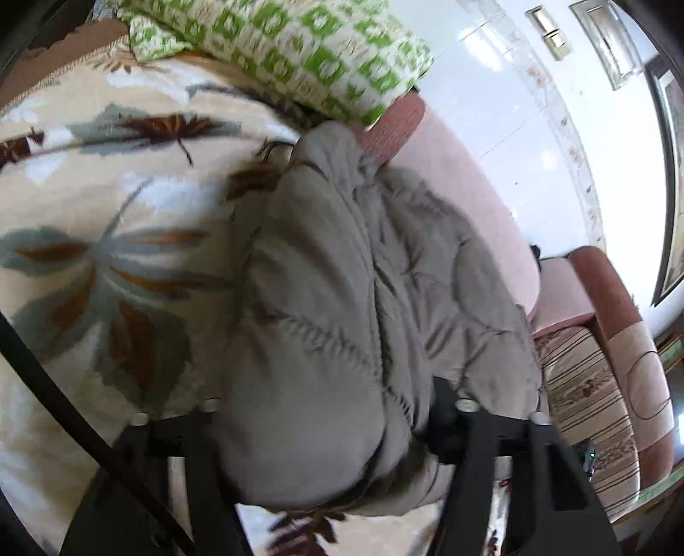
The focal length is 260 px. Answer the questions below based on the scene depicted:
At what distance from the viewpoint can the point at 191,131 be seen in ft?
0.619

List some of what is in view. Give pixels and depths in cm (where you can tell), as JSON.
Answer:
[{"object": "striped armchair", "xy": [599, 406]}, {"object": "grey quilted puffer jacket", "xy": [342, 299], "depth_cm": 9.4}]

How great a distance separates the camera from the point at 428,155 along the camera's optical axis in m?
0.384

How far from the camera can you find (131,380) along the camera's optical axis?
93 mm

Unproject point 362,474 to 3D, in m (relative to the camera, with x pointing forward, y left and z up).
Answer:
(0.069, -0.007, -0.061)

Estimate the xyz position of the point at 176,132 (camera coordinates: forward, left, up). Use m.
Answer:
(0.177, 0.150, 0.140)

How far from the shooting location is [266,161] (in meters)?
0.250

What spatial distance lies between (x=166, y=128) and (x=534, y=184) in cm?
93.7

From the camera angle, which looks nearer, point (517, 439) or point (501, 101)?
point (517, 439)

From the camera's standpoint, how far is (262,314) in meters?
0.086

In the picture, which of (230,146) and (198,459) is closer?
(198,459)

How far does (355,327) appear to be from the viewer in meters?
0.090

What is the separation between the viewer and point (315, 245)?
0.328 ft

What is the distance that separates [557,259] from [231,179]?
1.161 m

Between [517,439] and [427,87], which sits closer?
[517,439]

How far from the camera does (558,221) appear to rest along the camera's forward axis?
28.01 inches

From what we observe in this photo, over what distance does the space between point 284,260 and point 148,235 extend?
0.376 feet

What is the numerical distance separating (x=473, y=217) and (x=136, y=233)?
1.685 ft
